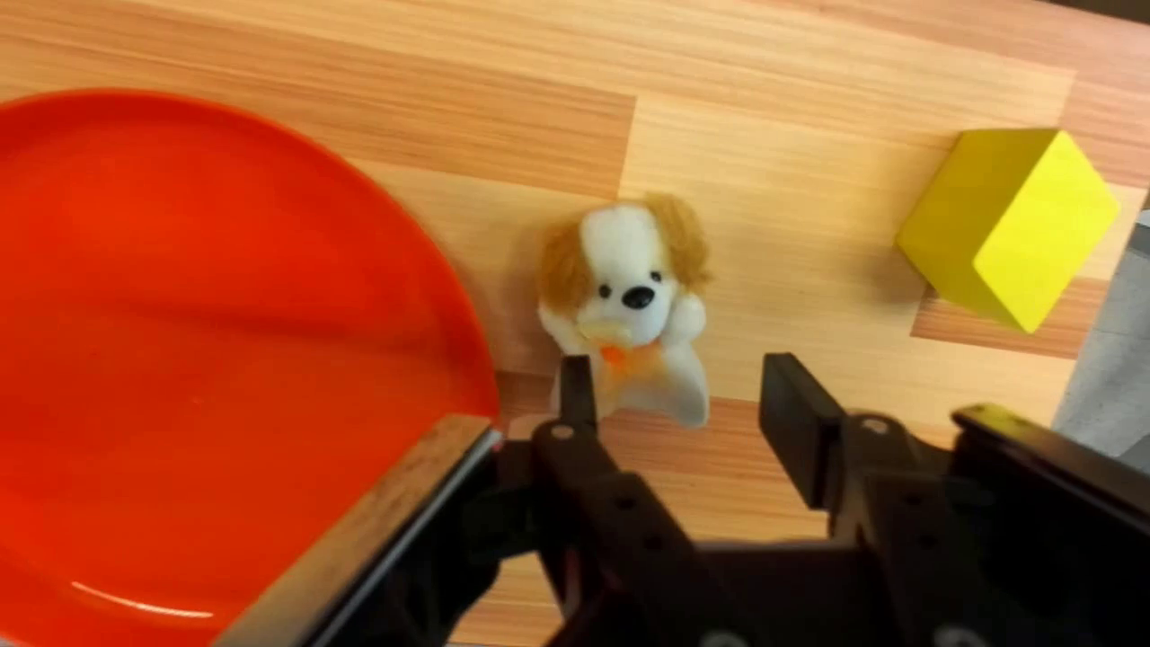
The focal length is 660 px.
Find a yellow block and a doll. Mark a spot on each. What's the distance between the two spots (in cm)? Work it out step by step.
Yellow block: at (1006, 224), depth ≈ 17.6 cm
Doll: at (620, 269), depth ≈ 18.5 cm
Gap across the image ≈ 10.3 cm
Depth gap = 18.5 - 17.6 = 0.9 cm
Distance = √(gap across the image² + depth gap²) = √(10.3² + 0.9²) = 10.3 cm
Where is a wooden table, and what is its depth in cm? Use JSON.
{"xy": [791, 98], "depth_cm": 19.9}
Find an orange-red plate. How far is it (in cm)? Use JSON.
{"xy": [224, 296], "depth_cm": 19.8}
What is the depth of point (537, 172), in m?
0.199
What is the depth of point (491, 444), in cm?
12.0
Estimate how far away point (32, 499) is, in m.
0.210
